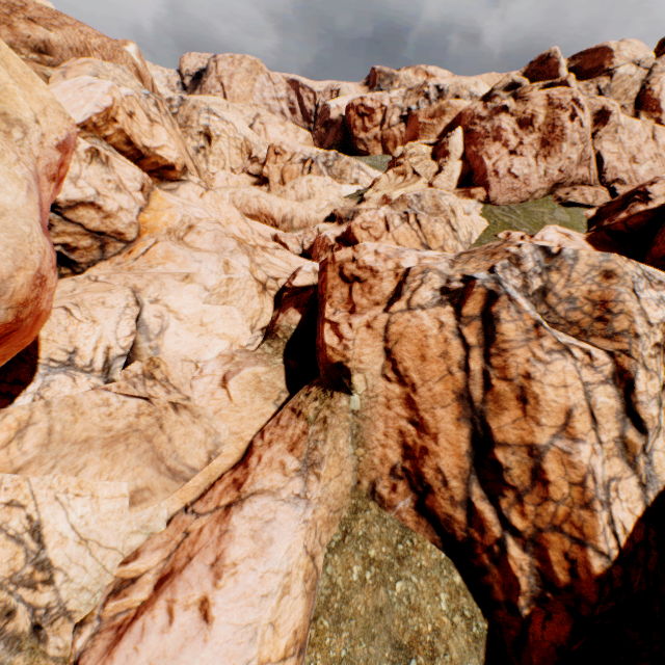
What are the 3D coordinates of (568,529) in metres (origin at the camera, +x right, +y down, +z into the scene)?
(5.17, 4.31, 7.27)

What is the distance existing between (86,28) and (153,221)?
1584cm

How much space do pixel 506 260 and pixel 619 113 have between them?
17.7 m

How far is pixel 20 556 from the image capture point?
639 cm

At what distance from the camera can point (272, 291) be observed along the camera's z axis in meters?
14.8

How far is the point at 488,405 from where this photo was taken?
27.1 feet

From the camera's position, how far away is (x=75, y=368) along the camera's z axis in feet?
29.7

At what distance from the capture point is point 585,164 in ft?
60.4

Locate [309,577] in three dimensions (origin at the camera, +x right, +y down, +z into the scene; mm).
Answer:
(-538, 5632, 7652)

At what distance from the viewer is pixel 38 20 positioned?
17.7 meters

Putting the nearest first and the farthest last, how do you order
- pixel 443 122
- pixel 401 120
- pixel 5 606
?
pixel 5 606 → pixel 443 122 → pixel 401 120

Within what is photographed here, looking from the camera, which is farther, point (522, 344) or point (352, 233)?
point (352, 233)

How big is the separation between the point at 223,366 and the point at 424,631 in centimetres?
902

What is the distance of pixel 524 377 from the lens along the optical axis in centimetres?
807

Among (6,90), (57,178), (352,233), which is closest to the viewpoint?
(6,90)

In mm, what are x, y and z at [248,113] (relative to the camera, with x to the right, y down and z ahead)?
(-16430, -42963, 65312)

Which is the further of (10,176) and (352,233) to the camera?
(352,233)

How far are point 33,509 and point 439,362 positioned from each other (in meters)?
9.66

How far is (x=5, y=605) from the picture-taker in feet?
19.1

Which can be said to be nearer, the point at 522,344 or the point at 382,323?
the point at 522,344

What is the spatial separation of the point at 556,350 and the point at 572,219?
44.0ft

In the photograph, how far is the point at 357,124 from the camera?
74812mm

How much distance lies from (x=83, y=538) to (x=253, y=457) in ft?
12.9
